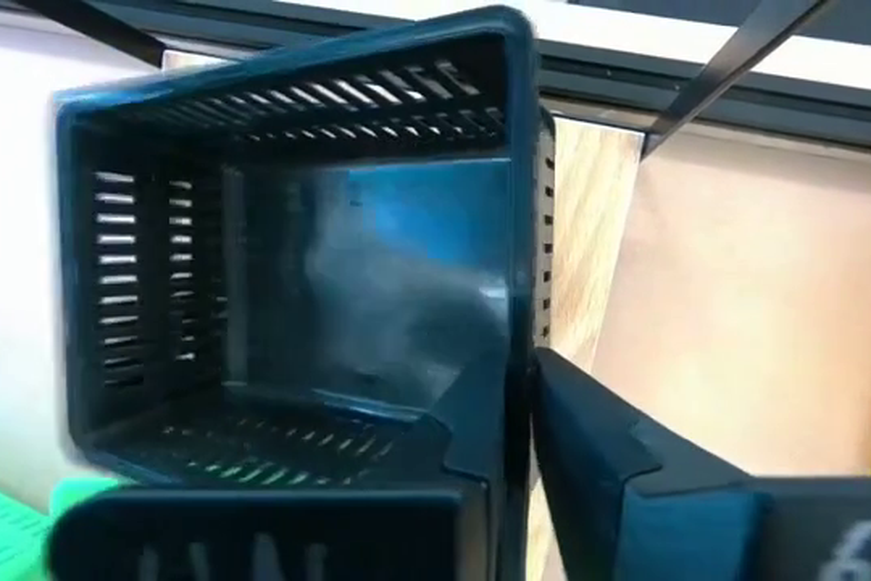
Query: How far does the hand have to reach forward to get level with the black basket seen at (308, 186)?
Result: 0.104 meters
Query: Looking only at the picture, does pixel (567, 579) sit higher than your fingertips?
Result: No
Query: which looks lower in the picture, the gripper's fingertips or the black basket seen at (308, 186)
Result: The gripper's fingertips
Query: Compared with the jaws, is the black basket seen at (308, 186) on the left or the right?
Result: Left
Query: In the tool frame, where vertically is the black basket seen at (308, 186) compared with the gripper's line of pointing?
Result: Up 0.024 meters
